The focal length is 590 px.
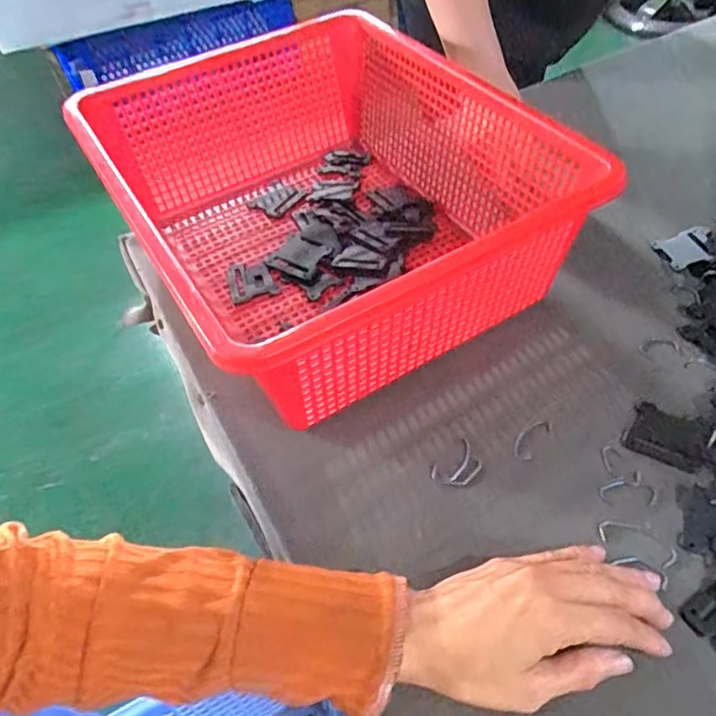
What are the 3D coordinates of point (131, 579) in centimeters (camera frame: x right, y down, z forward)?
(-11.3, 11.1, 29.9)

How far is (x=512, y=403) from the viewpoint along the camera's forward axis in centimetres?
43.3

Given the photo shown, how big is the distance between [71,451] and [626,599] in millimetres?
1234

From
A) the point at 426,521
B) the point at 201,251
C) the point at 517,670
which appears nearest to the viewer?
the point at 517,670

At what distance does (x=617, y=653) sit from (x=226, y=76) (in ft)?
1.866

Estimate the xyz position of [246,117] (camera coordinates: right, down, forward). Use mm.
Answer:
(-115, -249, 623)

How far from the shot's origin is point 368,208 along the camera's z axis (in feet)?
1.924

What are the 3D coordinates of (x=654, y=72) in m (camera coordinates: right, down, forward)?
(0.385, -0.370, 0.755)

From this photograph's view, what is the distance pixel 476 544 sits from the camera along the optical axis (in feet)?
1.203

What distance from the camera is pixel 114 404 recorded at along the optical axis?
4.309 ft

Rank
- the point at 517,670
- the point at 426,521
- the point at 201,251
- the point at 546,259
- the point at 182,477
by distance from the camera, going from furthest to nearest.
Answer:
the point at 182,477
the point at 201,251
the point at 546,259
the point at 426,521
the point at 517,670

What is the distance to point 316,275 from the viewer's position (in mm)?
535

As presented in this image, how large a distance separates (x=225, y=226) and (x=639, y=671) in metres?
0.507

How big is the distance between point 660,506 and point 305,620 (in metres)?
0.237

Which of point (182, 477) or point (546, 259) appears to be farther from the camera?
point (182, 477)

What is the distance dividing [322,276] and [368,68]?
23.0cm

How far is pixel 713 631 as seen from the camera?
319 millimetres

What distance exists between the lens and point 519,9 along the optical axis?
0.741 meters

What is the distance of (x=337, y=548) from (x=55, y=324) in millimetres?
1377

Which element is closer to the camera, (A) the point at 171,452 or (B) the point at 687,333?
(B) the point at 687,333

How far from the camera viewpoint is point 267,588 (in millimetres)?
307

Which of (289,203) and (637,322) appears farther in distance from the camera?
(289,203)

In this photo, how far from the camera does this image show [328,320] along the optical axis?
1.053 ft
